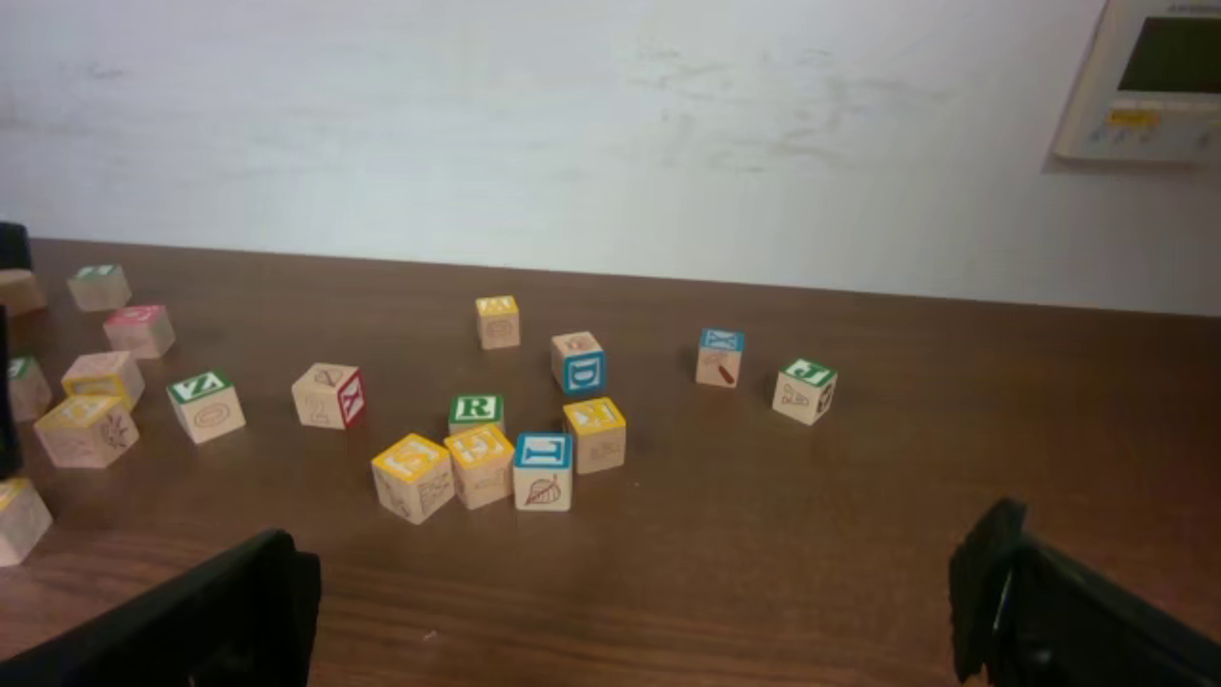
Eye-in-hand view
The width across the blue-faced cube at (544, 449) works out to 0.03 meters.
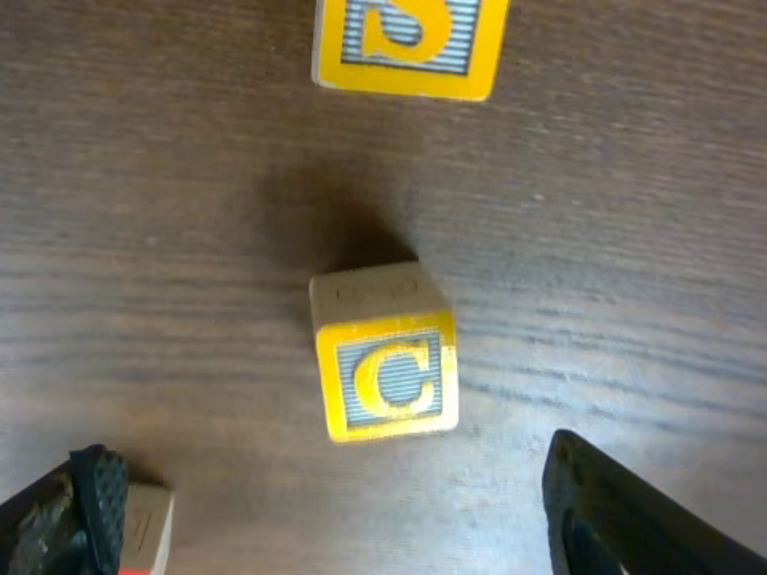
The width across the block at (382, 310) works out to 0.03 meters.
